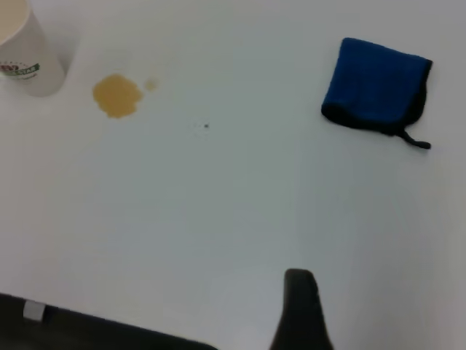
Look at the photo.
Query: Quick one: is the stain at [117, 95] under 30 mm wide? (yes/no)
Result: No
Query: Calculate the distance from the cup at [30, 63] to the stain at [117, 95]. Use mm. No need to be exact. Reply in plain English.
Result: Just about 106 mm.
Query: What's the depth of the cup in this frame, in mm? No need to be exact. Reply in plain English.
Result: Approximately 517 mm.
